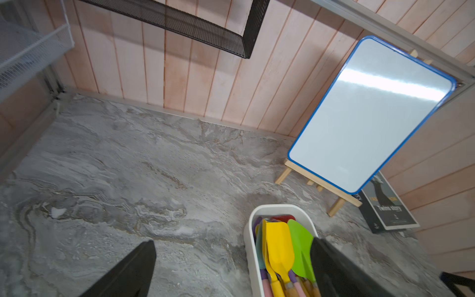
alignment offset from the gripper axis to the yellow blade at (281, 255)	Right 9.8 cm / down 23.9 cm
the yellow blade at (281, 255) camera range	33.7 cm
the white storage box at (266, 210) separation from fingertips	28.8 cm
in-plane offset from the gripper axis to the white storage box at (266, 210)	Right 7.3 cm / down 18.5 cm
